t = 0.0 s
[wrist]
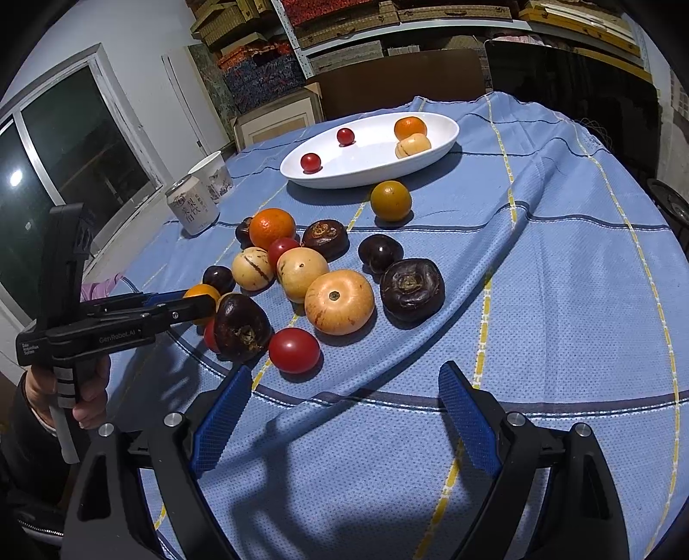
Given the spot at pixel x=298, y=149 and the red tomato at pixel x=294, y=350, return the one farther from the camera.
The spot at pixel x=298, y=149
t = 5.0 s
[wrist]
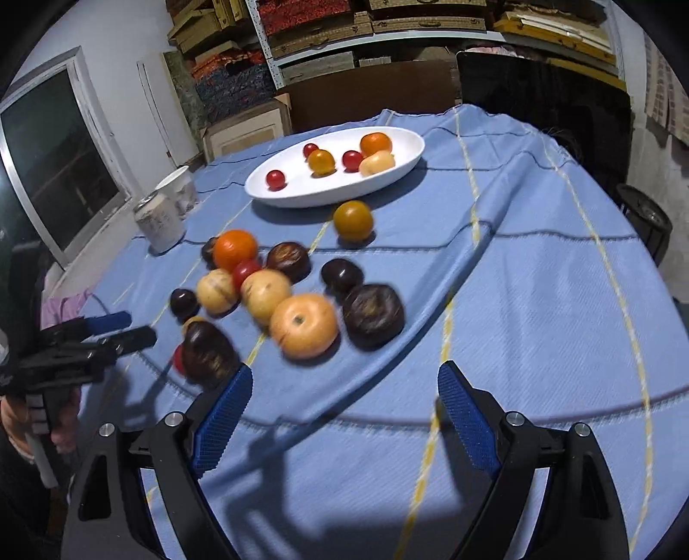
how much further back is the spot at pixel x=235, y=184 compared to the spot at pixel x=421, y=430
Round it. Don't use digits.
Thirty-three centimetres
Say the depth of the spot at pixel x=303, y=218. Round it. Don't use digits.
Twenty-nine centimetres
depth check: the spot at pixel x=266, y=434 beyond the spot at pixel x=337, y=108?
No
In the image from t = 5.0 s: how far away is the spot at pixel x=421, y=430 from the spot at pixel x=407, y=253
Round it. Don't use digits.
Fourteen centimetres
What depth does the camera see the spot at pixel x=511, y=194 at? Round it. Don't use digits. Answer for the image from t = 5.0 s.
Twenty-two centimetres
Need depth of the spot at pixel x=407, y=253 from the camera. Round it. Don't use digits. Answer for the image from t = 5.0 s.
Twenty-two centimetres
